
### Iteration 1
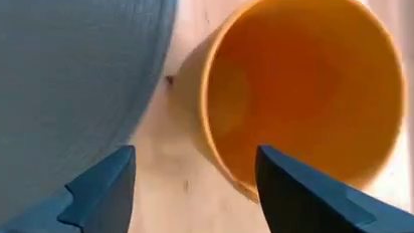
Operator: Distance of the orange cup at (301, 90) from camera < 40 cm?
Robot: Yes.
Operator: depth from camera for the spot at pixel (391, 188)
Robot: 26.5 cm.
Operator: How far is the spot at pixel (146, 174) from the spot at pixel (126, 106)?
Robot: 4.5 cm.
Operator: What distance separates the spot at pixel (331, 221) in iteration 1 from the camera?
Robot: 6.9 cm.

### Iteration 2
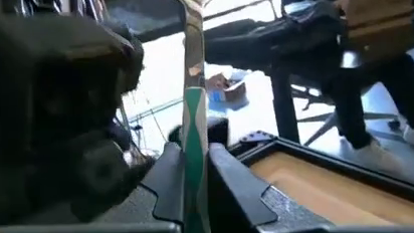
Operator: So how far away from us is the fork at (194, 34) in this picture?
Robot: 11.0 cm.

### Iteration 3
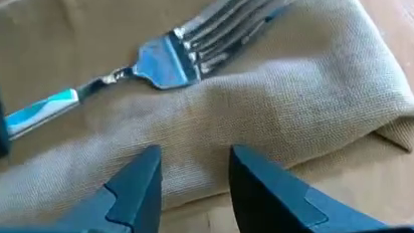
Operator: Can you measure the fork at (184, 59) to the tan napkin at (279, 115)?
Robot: 4.6 cm.

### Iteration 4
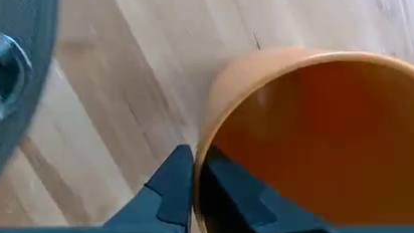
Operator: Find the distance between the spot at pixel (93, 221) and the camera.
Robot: 19.9 cm.
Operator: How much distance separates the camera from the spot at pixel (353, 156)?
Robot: 14.5 cm.
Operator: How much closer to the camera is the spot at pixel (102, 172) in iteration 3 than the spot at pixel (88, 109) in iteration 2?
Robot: 2.2 cm.
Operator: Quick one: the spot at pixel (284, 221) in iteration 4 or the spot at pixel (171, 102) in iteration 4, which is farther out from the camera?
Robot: The spot at pixel (171, 102) in iteration 4.
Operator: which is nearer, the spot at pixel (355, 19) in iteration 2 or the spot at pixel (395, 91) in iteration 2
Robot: The spot at pixel (355, 19) in iteration 2.
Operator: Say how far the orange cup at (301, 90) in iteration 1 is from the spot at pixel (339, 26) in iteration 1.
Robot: 4.4 cm.
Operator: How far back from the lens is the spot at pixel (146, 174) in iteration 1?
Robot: 20.2 cm.
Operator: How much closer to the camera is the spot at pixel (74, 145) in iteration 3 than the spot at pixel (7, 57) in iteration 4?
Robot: 3.3 cm.
